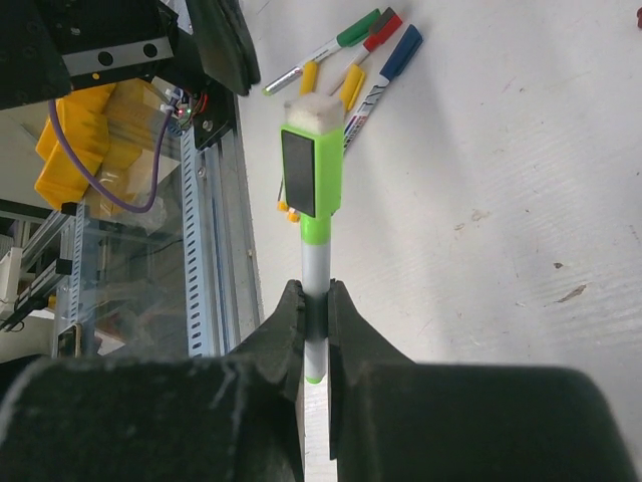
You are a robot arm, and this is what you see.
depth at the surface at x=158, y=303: 496 mm
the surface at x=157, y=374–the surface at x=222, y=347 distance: 367 mm
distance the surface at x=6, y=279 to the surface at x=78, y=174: 351 mm
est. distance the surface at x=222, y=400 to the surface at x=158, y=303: 509 mm
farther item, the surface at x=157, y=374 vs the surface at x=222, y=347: The surface at x=222, y=347
